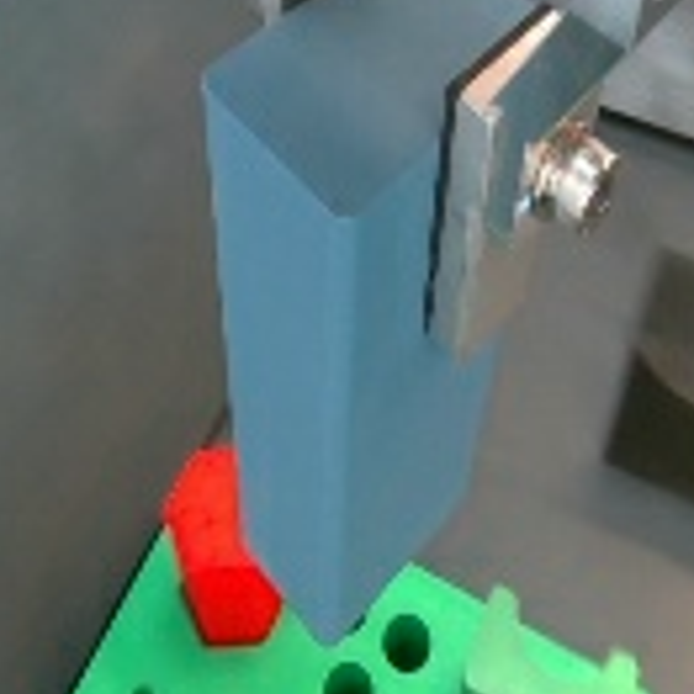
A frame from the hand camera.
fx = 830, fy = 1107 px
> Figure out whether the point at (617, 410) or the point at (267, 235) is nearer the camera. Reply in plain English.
Between the point at (617, 410) and the point at (267, 235), the nearer to the camera turns out to be the point at (267, 235).
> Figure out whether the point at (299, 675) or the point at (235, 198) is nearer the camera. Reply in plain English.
Between the point at (299, 675) and the point at (235, 198), the nearer to the camera turns out to be the point at (235, 198).
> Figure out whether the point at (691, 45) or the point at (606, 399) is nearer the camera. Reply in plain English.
Between the point at (691, 45) and the point at (606, 399), the nearer to the camera turns out to be the point at (606, 399).
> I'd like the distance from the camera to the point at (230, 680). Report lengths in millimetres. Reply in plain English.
The camera depth at the point at (230, 680) is 363 millimeters.
